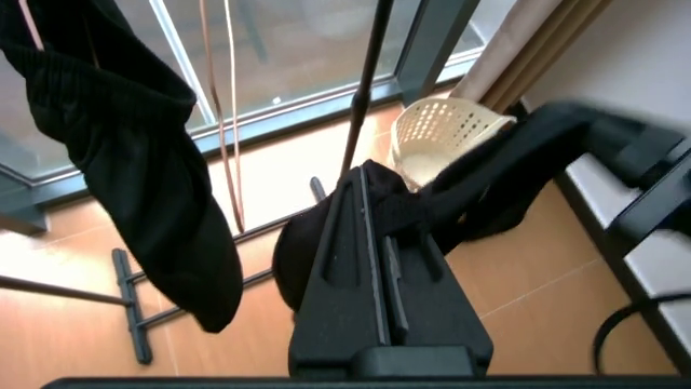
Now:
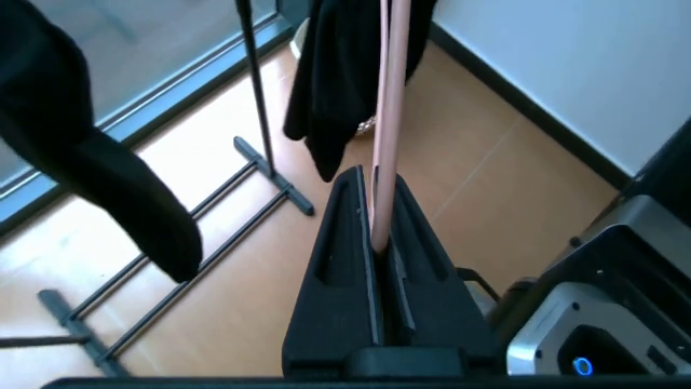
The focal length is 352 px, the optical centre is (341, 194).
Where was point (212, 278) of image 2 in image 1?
[246, 295]
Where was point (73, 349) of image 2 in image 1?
[119, 310]
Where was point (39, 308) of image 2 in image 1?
[109, 261]
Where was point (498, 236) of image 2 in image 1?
[526, 372]
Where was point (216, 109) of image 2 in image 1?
[309, 144]
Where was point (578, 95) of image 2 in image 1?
[671, 267]
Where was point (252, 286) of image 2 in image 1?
[276, 318]
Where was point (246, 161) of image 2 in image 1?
[314, 202]
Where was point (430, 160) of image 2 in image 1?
[486, 266]
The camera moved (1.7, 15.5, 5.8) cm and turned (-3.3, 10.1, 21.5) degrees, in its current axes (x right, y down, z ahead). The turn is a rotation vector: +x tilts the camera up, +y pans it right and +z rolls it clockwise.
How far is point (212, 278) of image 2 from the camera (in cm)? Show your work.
In image 1: (246, 295)
Lens distortion: small
Without the rotation = (246, 295) rotated by (3.3, -10.1, -21.5) degrees = (222, 319)
Parallax in y = 319 - 278 = 41 px
Pixels from centre = 319 - 194 = 125 px
Depth = (focal length * move down - pixels from centre * move ahead) / parallax = (352 * 15.5 - 125 * 5.8) / 41 = (5456 - 725) / 41 = 4731 / 41 = 115.4 cm
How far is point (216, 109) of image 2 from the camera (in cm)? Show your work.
In image 1: (309, 144)
Lens distortion: small
Without the rotation = (309, 144) rotated by (3.3, -10.1, -21.5) degrees = (225, 149)
Parallax in y = 149 - 109 = 40 px
Pixels from centre = 149 - 194 = -45 px
Depth = (focal length * move down - pixels from centre * move ahead) / parallax = (352 * 15.5 - (-45) * 5.8) / 40 = (5456 - (-261)) / 40 = 5717 / 40 = 142.9 cm
